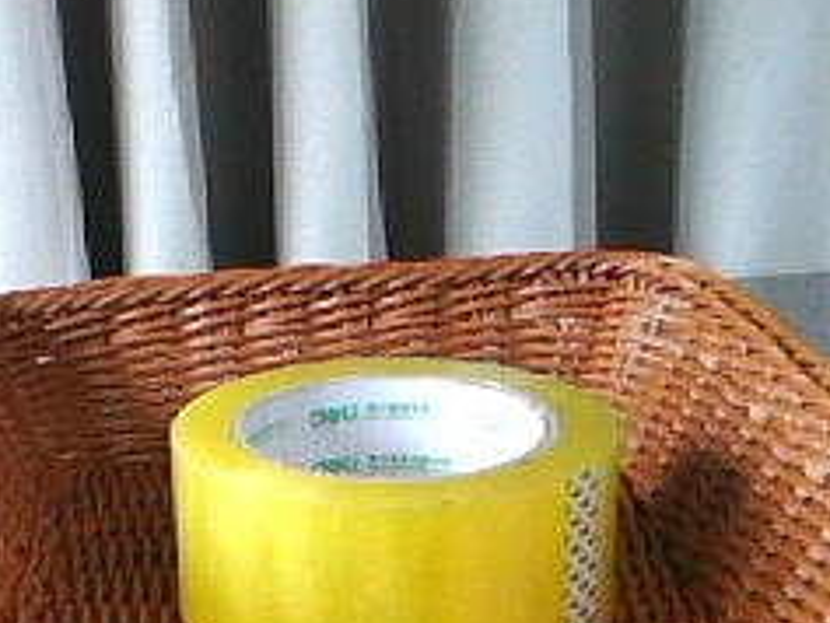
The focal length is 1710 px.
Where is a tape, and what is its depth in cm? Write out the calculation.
Location: (397, 526)
Endpoints: (176, 526), (614, 526)
Apparent size = 614 - 176 = 438 px
True size ~ 10.5 cm
Distance from the camera = focal length * true size / apparent size = 1710 * 10.5 / 438 = 41.0 cm
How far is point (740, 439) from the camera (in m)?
0.449
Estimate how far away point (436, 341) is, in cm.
55.7
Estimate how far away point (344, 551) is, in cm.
39.0
